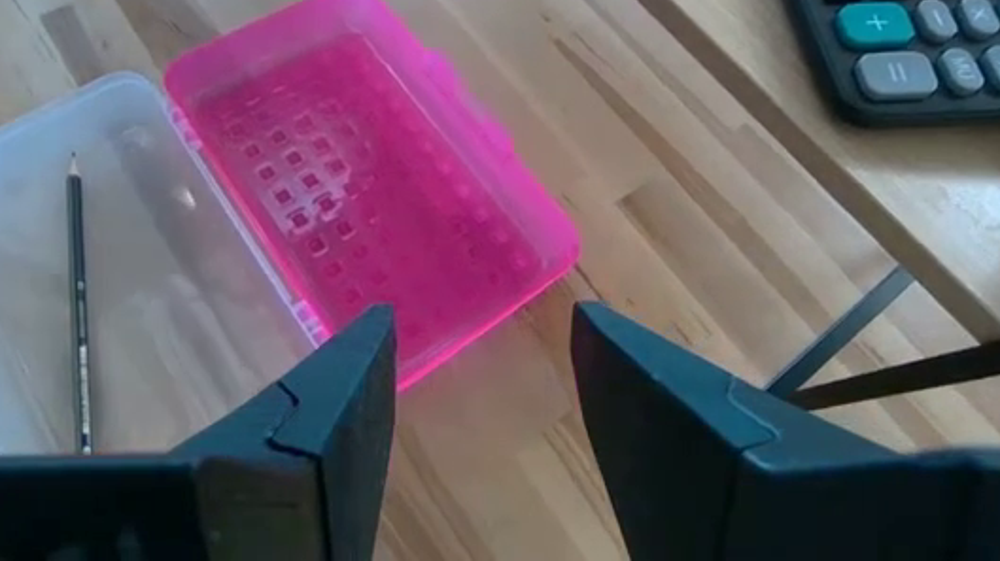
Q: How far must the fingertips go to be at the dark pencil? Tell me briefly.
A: From the fingertips, the distance to the dark pencil comes to 31.0 cm.
